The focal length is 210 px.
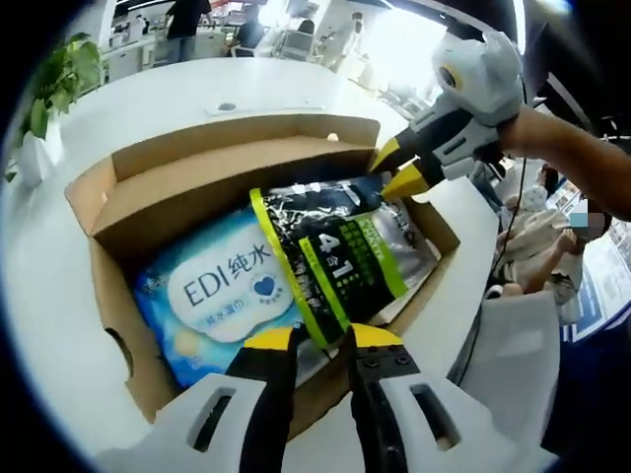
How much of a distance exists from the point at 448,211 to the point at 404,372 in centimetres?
43.5

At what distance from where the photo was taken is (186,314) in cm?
12.2

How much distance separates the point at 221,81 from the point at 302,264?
59.6cm

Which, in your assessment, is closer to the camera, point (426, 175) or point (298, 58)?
point (426, 175)

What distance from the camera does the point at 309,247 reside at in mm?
144

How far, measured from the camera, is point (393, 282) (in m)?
0.160

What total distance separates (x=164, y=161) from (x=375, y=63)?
468.1 cm

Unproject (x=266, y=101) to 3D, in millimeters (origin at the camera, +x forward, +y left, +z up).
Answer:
(398, 132, 307)

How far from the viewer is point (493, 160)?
0.133 meters

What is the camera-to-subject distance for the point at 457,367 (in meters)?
0.217

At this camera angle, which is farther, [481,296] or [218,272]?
[481,296]

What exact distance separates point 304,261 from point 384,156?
0.474 ft

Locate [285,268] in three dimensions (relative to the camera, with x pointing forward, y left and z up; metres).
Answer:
(0.131, 0.024, -0.022)

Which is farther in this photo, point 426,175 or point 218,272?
point 426,175

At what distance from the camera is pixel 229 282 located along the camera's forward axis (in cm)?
13.9

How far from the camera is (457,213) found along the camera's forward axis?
42.3 cm

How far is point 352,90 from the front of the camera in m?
0.705
